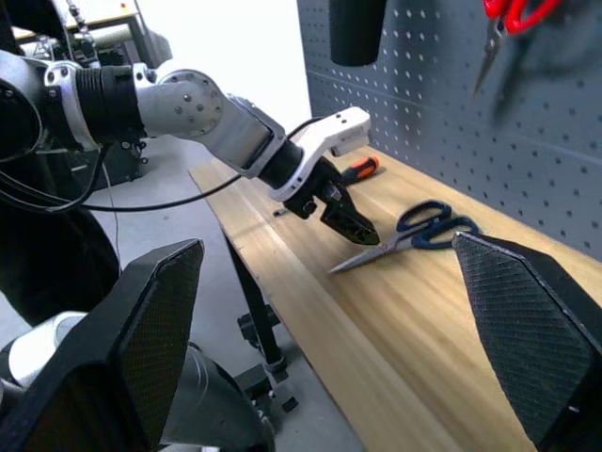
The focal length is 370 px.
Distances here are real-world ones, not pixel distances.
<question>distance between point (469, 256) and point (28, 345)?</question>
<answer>37.5 centimeters</answer>
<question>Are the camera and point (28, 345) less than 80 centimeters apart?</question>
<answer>yep</answer>
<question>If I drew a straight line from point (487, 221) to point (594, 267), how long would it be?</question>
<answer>11.3 centimeters</answer>
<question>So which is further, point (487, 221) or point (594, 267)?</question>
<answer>point (487, 221)</answer>
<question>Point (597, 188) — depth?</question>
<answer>33.5 centimeters</answer>
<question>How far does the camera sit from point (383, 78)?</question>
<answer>54.2 centimeters</answer>
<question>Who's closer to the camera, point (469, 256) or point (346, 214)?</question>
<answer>point (469, 256)</answer>
